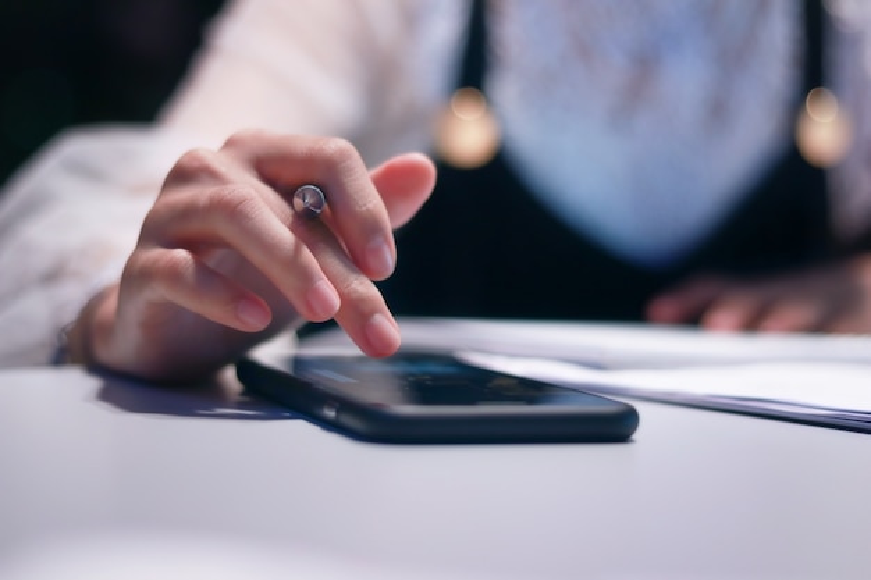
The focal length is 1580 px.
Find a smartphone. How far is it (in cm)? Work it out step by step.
Pixel: (432, 399)
Opposite edges: (237, 374), (637, 424)
Apparent size = sqrt((637 - 237)^2 + (424 - 374)^2) = 403 px
Physical size ≈ 11.8 cm
Distance from the camera = focal length * physical size / apparent size = 1580 * 11.8 / 403 = 46.3 cm
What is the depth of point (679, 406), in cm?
52.3
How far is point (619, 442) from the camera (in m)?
0.455
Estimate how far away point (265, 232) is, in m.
0.501
